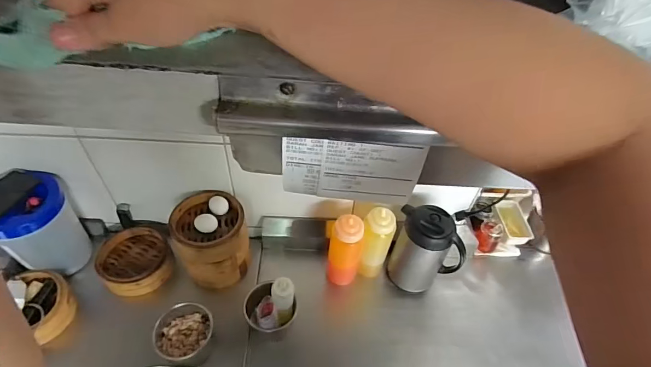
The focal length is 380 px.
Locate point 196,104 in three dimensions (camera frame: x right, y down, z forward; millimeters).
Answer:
(-87, -54, 263)

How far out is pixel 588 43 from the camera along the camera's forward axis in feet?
0.591

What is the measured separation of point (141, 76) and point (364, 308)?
94.8 centimetres

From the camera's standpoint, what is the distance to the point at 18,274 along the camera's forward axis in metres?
0.916

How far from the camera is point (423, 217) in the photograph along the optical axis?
0.843m

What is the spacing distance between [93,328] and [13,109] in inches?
36.13

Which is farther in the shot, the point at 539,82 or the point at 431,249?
the point at 431,249

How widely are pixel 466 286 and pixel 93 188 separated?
99.4cm

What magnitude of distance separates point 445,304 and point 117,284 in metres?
0.817

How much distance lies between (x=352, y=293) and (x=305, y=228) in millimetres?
235

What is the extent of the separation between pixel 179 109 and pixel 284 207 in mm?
773

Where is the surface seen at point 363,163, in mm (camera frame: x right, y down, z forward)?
(30, -16, 298)

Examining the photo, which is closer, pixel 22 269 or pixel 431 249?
pixel 431 249

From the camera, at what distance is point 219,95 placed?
256mm

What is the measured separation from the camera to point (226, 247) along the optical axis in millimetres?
861

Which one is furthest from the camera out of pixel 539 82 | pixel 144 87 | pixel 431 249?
pixel 431 249

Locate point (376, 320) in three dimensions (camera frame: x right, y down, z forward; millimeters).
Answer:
(142, 378, 1035)

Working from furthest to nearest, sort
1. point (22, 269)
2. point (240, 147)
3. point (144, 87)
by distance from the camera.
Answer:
point (22, 269), point (240, 147), point (144, 87)

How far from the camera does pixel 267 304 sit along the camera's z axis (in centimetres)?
86.7

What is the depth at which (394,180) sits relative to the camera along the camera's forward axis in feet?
1.036

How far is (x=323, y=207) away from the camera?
40.35 inches

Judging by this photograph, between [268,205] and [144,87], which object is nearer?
[144,87]

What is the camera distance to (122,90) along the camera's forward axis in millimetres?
255
